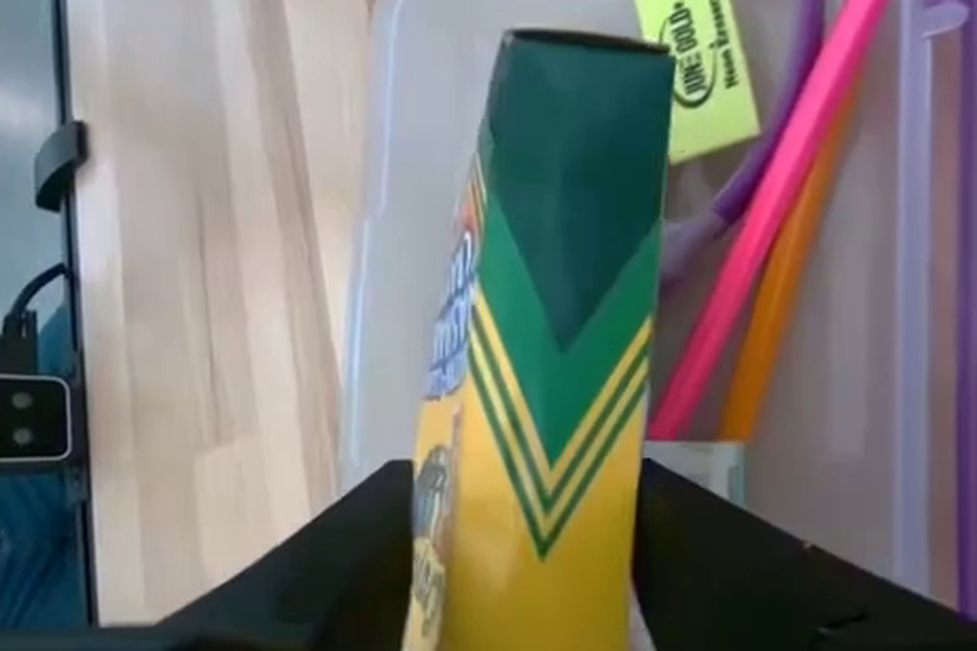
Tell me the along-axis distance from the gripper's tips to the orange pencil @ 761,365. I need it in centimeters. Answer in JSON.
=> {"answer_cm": 5}
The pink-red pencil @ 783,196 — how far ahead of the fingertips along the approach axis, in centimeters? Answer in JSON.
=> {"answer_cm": 6}
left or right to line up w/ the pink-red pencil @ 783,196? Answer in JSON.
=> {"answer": "right"}
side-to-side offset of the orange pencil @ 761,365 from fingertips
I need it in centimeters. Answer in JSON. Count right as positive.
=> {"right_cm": 6}
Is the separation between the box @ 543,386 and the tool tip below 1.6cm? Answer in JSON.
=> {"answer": false}
